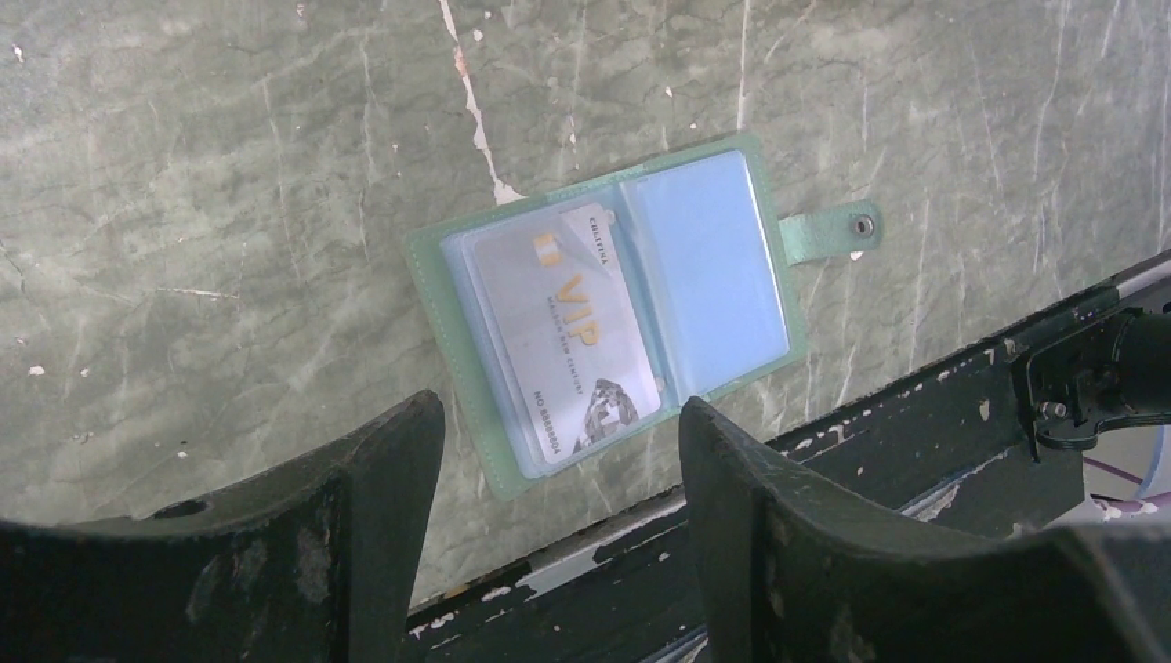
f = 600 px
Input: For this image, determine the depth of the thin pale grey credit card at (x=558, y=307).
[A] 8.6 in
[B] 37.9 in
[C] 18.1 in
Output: [A]
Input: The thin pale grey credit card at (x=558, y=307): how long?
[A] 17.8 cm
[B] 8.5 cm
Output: [B]
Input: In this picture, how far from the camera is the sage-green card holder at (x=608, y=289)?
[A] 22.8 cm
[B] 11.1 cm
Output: [A]
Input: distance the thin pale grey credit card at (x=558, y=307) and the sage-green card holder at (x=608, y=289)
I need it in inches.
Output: 0.9 in
